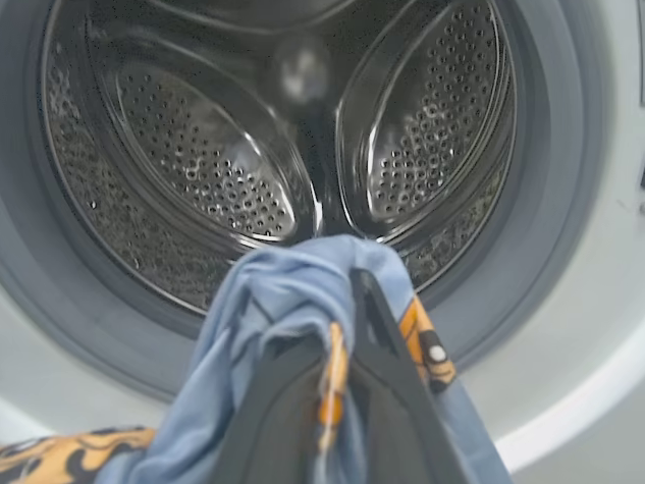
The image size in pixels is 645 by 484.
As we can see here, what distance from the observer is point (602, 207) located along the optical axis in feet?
0.84

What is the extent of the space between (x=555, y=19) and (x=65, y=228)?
0.987 feet

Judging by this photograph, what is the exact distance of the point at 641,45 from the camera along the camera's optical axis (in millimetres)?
214

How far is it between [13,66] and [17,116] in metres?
0.03

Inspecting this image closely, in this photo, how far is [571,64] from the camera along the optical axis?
0.21 metres

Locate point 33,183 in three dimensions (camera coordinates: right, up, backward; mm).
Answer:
(-168, 34, -295)

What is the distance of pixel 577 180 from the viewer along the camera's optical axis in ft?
0.80

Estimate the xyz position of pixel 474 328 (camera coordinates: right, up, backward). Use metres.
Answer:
(0.090, -0.052, -0.294)

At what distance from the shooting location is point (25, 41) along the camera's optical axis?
25.5 cm

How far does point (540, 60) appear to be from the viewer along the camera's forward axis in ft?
0.72

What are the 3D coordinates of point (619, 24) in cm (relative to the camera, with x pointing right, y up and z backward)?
(13.3, 9.8, -21.1)

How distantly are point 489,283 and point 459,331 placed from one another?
35 mm

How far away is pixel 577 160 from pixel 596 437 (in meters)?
0.19

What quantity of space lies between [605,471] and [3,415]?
0.40 m

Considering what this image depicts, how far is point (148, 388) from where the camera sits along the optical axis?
1.058 feet

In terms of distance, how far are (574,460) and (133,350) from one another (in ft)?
0.97

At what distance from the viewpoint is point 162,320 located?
36.1cm

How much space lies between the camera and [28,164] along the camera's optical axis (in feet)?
0.95
